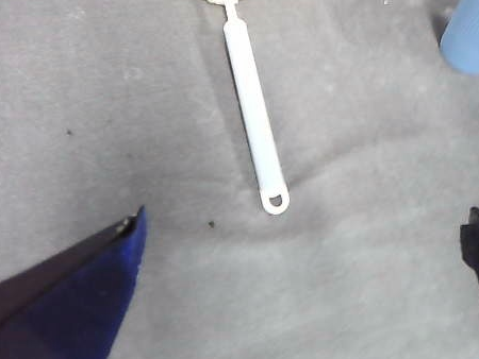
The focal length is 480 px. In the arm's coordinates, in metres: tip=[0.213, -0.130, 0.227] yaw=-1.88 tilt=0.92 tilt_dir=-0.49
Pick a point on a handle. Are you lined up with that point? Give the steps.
Handle: at (274, 193)
Going straight down, the gripper lands at: (233, 338)
Error right in the picture ~ 0.022 m
Error up in the picture ~ 0.098 m
Picture right, in the arm's axes = (cos(yaw), sin(yaw)) = (cos(-1.88), sin(-1.88)) = (-0.304, -0.953)
Picture up, in the arm's axes = (-sin(yaw), cos(yaw)) = (0.953, -0.304)
Move = error right * picture right + error up * picture up = 0.022 * (-0.304, -0.953) + 0.098 * (0.953, -0.304) = (0.087, -0.051) m
New position = tip + move = (0.213, -0.130) + (0.087, -0.051) = (0.300, -0.181) m
Length of the move = sqrt(0.087**2 + (-0.051)**2) = 0.101 m
Lined up (within 0.02 m)? 0.101 >= 0.02, so no
